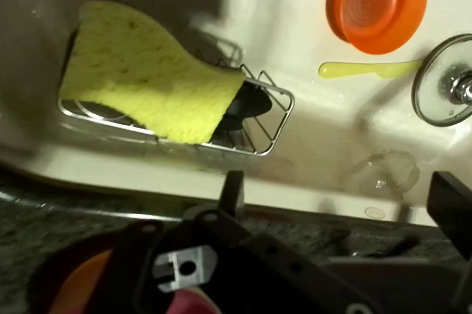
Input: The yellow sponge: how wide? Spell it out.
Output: seven centimetres
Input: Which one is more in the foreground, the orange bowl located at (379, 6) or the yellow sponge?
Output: the yellow sponge
